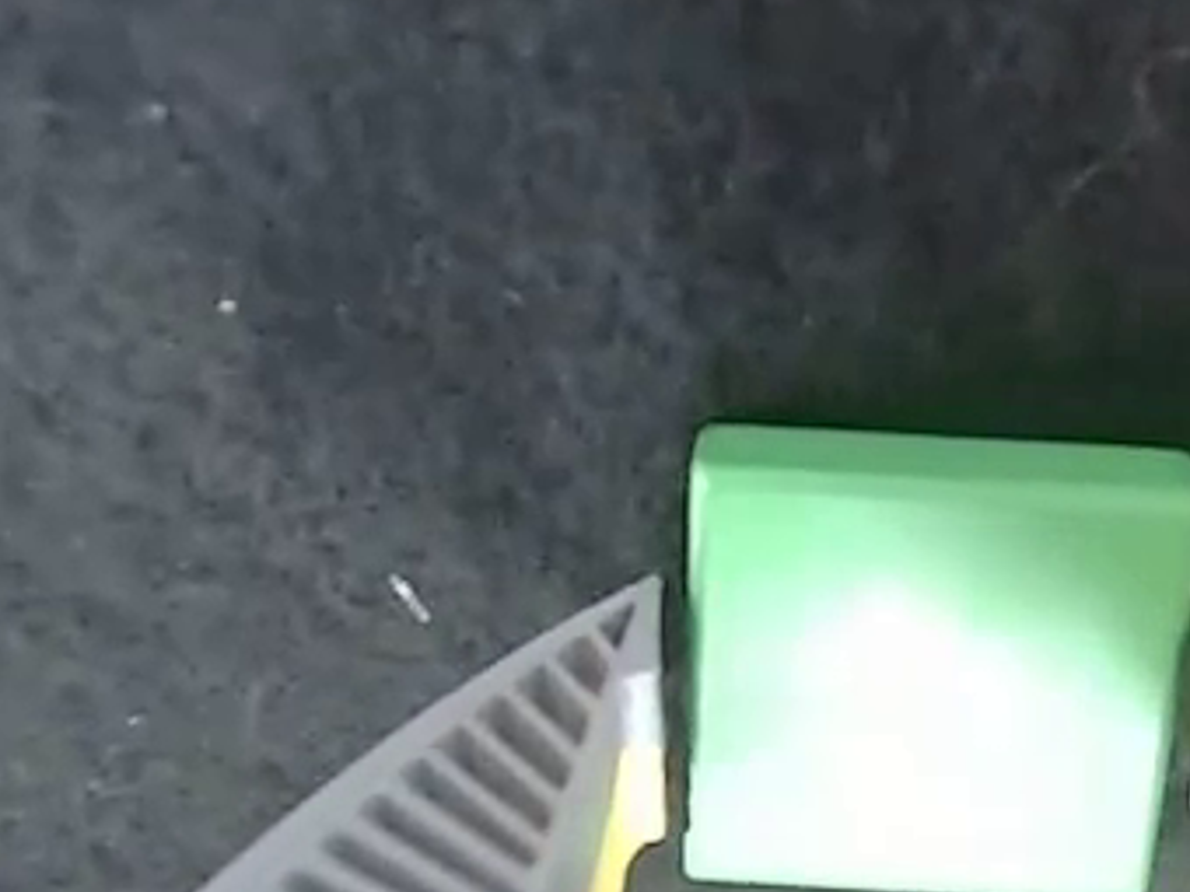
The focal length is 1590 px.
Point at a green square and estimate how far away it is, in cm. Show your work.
Position in the image: (939, 620)
Edge pixels: (694, 650), (1173, 679)
Apparent size = sqrt((1173 - 694)^2 + (679 - 650)^2) = 480 px
Actual size: about 3.4 cm
Distance from the camera = focal length * actual size / apparent size = 1590 * 3.4 / 480 = 11.3 cm
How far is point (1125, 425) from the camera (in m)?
0.113
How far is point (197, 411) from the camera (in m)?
0.124
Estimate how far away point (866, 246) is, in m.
0.110
